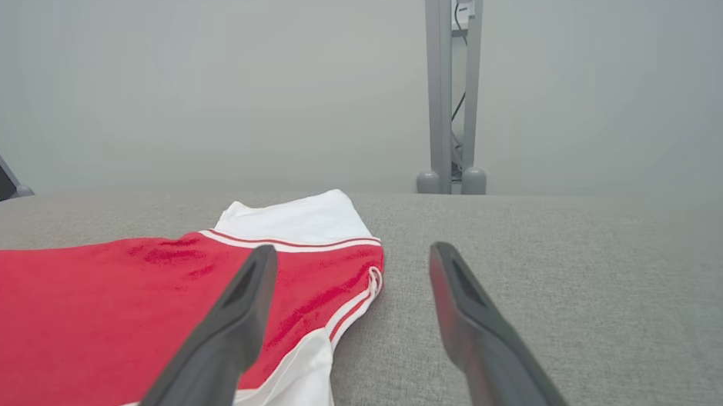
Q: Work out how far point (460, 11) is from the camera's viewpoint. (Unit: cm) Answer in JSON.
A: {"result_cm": 53.0}
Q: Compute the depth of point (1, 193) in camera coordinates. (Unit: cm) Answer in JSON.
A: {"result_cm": 138.1}
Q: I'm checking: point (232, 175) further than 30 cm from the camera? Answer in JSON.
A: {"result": true}
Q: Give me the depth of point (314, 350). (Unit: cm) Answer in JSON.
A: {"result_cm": 18.2}
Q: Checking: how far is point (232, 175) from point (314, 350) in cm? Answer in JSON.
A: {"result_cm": 62.0}
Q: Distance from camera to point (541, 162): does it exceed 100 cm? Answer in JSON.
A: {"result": false}
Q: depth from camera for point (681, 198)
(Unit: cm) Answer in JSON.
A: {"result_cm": 59.0}
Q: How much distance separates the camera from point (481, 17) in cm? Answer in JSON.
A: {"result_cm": 52.5}
